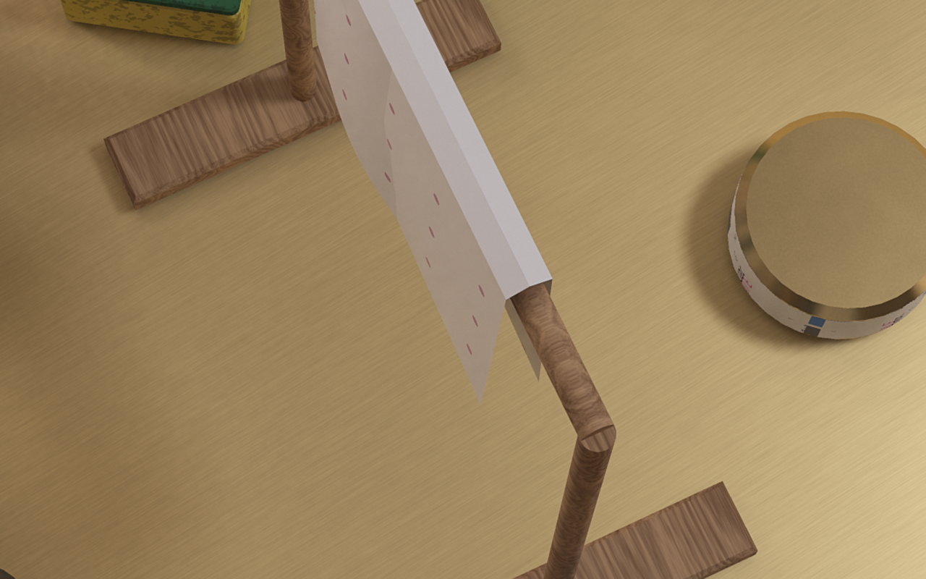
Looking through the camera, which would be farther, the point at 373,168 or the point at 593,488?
the point at 373,168

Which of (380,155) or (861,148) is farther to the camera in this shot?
(861,148)

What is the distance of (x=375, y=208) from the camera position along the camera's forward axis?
1.136 m

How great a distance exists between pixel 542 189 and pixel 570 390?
337 millimetres

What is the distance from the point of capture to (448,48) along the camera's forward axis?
1143mm

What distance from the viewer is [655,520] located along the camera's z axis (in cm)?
109.1

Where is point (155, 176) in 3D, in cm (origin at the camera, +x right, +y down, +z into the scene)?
(-12.1, -4.5, 112.6)

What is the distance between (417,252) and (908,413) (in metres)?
0.272

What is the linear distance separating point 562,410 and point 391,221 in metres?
0.102

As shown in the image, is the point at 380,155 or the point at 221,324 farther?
the point at 221,324

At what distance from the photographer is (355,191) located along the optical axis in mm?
1138

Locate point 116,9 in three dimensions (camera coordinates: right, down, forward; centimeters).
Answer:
(-13.7, -11.1, 113.4)

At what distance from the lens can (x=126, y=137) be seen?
3.708 feet

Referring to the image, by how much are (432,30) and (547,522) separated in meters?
0.203

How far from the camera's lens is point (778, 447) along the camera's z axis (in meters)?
1.112

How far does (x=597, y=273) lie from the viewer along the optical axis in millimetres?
1130

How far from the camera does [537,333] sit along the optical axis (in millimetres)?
815

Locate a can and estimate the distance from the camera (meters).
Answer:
(833, 225), 1.101 meters
